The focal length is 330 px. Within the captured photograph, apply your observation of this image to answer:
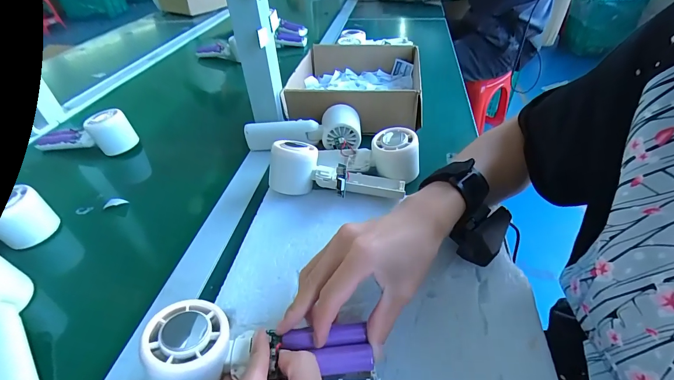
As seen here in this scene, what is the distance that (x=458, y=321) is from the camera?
28.2cm

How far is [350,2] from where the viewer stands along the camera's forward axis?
1.36 metres

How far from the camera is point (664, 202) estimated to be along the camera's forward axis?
212mm

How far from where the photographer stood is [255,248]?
34.9 centimetres

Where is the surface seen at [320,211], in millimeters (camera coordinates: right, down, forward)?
(-19, 25, 386)

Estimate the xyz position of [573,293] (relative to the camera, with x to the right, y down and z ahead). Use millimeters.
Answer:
(196, 86, 279)

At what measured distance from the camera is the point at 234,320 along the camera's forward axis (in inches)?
11.40

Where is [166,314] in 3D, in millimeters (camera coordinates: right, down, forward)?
(-122, 89, 236)

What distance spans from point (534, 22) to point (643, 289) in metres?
1.31

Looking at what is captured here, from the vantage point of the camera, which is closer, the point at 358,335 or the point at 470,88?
the point at 358,335

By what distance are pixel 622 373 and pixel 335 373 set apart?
0.638 ft

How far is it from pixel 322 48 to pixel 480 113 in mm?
1177

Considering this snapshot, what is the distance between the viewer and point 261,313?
294mm

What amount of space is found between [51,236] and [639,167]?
577 mm

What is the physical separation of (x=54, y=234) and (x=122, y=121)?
0.630 ft

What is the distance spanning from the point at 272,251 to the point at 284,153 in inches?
4.43

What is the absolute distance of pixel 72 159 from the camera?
0.55 m

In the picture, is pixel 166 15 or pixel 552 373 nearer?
pixel 552 373

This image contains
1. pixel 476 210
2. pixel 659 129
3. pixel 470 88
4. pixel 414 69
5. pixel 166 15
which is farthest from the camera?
pixel 470 88

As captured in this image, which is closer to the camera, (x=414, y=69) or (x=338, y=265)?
(x=338, y=265)

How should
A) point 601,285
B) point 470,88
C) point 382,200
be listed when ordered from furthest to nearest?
point 470,88 > point 382,200 > point 601,285

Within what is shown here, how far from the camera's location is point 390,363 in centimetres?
26.1

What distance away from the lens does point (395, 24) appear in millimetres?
1076
